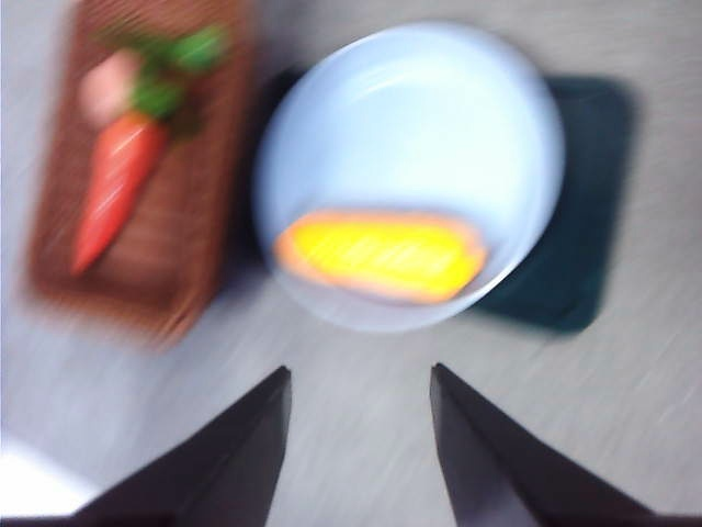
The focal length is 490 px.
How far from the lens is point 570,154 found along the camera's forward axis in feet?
1.01

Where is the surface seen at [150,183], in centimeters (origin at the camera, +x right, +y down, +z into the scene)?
(-18.1, -6.8, 43.1)

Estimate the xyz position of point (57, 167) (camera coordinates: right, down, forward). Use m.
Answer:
(-0.259, -0.081, 0.425)

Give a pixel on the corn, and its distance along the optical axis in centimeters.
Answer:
[378,256], 30.5 centimeters

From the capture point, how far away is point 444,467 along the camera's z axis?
107 millimetres

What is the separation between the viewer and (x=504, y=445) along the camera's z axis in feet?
0.27

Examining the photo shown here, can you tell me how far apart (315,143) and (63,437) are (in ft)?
1.18

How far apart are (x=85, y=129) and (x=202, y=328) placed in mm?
206

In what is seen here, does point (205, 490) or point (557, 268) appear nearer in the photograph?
point (205, 490)

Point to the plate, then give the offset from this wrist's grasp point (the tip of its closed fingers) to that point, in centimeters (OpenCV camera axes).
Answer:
[418, 122], offset (4.0, -12.7, 22.1)

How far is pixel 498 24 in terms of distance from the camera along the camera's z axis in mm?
340

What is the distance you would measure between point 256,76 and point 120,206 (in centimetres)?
15.8

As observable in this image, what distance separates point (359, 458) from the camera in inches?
13.47

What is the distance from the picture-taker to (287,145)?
36.4 cm

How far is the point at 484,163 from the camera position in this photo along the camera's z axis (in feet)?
1.06

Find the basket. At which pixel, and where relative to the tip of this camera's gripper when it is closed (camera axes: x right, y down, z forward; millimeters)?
(142, 275), offset (-186, -19, 299)

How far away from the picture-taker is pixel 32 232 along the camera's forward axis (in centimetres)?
41.8

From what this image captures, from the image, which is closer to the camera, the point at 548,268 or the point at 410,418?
the point at 548,268

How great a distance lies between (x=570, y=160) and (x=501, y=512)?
0.900 ft

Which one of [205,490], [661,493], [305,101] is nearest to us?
[205,490]
